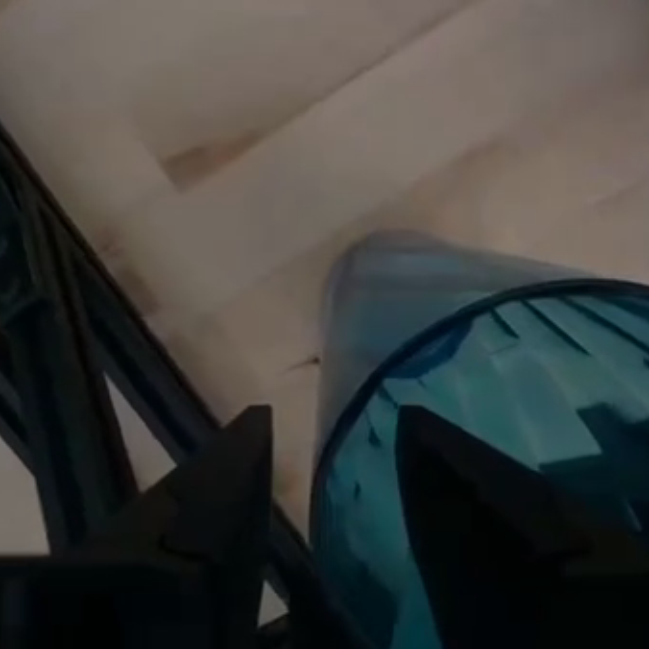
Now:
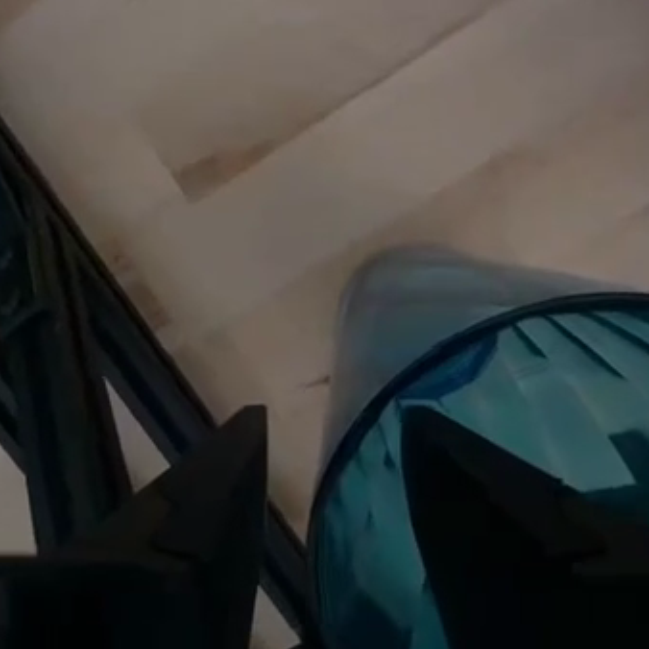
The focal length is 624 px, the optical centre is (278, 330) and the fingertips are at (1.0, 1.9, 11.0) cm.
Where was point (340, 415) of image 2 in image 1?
[332, 397]
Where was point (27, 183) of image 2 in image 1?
[18, 173]
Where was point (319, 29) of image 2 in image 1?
[302, 25]
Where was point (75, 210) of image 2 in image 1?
[65, 200]
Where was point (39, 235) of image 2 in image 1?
[33, 224]
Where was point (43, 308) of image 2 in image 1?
[41, 296]
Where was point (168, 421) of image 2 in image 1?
[164, 410]
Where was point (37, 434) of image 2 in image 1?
[44, 429]
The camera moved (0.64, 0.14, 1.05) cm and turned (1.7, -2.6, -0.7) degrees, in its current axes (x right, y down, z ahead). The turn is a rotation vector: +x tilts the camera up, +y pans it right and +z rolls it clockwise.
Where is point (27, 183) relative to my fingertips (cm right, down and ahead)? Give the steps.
Same point in image 1: (18, 173)
Lens distortion: small
Corrected for the turn = (18, 173) rotated by (-1.7, 2.6, 0.7) degrees = (54, 192)
Shift in x = 54 - 27 = 27 px
Pixels from centre = 54 - 278 = -224 px
Depth = (focal length * move right - pixels from centre * move ahead) / shift = (624 * 0.64 - (-224) * 1.05) / 27 = (399.36 - (-235.2)) / 27 = 634.56 / 27 = 23.5 cm
Right of the camera = (x - centre x) * depth / focal length = (27 - 278) * 23.5 / 624 = -9.5 cm
Down from the camera = (y - centre y) * depth / focal length = (183 - 330) * 23.5 / 624 = -5.5 cm
Offset = (right, down, depth) - fingertips = (-9.5, -5.5, 23.5) - (1.0, 1.9, 11.0) = (-10.5, -7.4, 12.5) cm
Between the fingers? no
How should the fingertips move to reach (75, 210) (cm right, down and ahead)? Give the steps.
Same point in image 1: (65, 200)
Lens distortion: small
Corrected for the turn = (65, 200) rotated by (-1.7, 2.6, 0.7) degrees = (99, 219)
Shift in x = 99 - 75 = 24 px
Pixels from centre = 99 - 278 = -179 px
Depth = (focal length * move right - pixels from centre * move ahead) / shift = (624 * 0.64 - (-179) * 1.05) / 24 = (399.36 - (-187.95)) / 24 = 587.31 / 24 = 24.5 cm
Right of the camera = (x - centre x) * depth / focal length = (75 - 278) * 24.5 / 624 = -8.0 cm
Down from the camera = (y - centre y) * depth / focal length = (210 - 330) * 24.5 / 624 = -4.7 cm
Offset = (right, down, depth) - fingertips = (-8.0, -4.7, 24.5) - (1.0, 1.9, 11.0) = (-9.0, -6.6, 13.5) cm
Between the fingers? no
